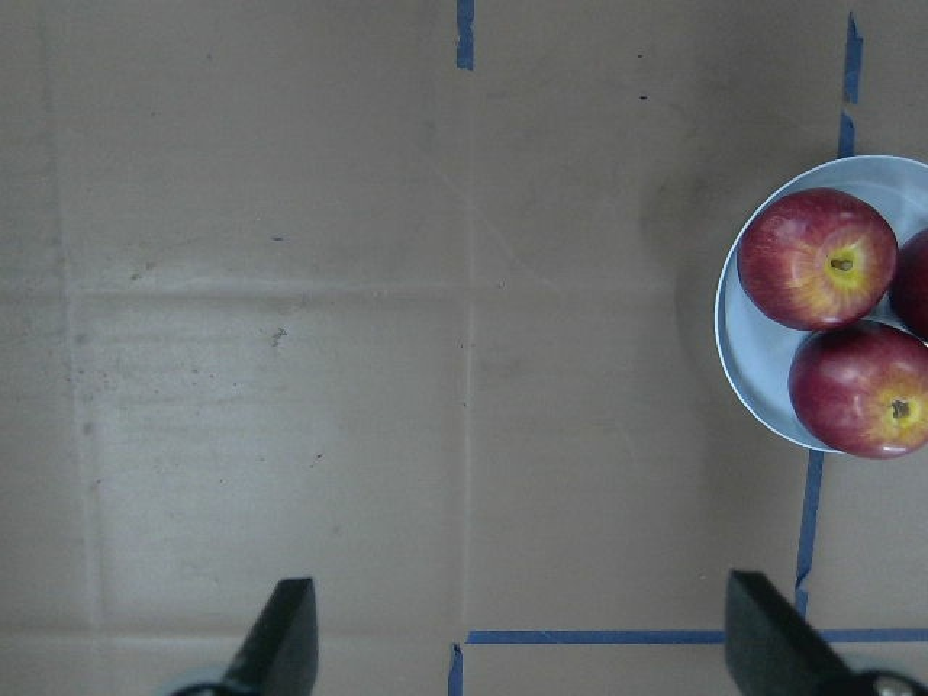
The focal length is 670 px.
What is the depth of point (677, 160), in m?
0.409
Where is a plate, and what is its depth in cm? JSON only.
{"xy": [756, 347], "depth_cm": 42.1}
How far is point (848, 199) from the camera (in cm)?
35.8
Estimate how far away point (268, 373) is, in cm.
42.5
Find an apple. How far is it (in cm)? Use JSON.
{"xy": [817, 254], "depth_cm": 35.2}
